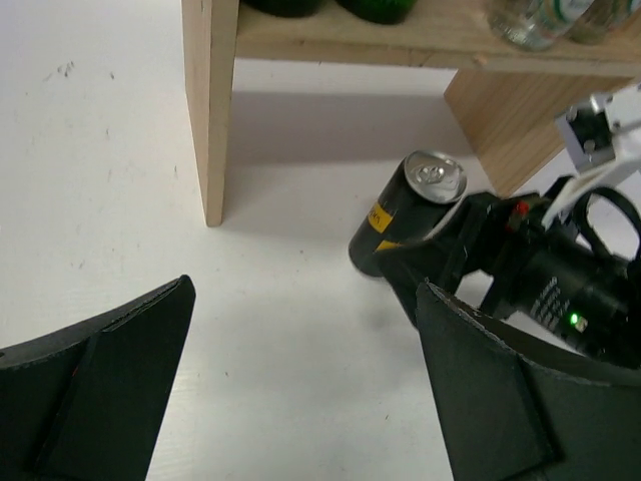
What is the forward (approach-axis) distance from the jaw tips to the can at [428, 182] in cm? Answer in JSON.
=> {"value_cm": 14.8}
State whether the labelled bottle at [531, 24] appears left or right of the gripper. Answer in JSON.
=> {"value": "right"}
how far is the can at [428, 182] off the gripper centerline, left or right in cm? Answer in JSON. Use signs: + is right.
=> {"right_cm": 8.8}
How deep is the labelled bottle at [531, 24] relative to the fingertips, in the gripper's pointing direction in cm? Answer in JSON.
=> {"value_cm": 22.9}
